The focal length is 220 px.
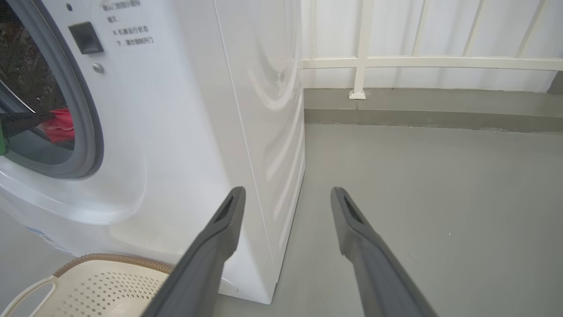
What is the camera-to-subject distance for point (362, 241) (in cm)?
7.5

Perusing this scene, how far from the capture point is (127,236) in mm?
348

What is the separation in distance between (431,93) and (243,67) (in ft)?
3.746

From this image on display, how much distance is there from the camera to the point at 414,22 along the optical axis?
2.942ft

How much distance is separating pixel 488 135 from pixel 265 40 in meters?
1.025

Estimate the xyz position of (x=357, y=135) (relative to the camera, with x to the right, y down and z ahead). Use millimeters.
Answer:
(330, -173, 924)

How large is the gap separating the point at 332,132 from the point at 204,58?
865mm

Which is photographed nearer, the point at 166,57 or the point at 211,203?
the point at 166,57

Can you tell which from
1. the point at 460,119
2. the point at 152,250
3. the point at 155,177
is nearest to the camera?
the point at 155,177

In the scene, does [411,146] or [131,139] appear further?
[411,146]

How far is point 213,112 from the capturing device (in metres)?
0.171

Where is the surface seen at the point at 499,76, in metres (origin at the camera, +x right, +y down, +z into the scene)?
(1.031, -0.467, 0.956)

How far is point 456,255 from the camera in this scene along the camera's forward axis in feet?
1.587

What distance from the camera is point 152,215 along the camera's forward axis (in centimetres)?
28.1

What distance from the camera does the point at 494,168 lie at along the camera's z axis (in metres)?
0.688

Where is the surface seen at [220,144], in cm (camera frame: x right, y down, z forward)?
(-5.2, -2.7, 18.5)

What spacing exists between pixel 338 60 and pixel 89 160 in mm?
1041

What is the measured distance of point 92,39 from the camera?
0.161m

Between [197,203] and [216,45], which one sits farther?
[197,203]

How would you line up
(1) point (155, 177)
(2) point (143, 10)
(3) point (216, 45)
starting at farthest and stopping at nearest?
(1) point (155, 177)
(3) point (216, 45)
(2) point (143, 10)

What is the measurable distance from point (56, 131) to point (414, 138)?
1.064 metres

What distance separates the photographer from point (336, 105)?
3.331ft

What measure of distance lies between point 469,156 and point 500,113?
0.279m
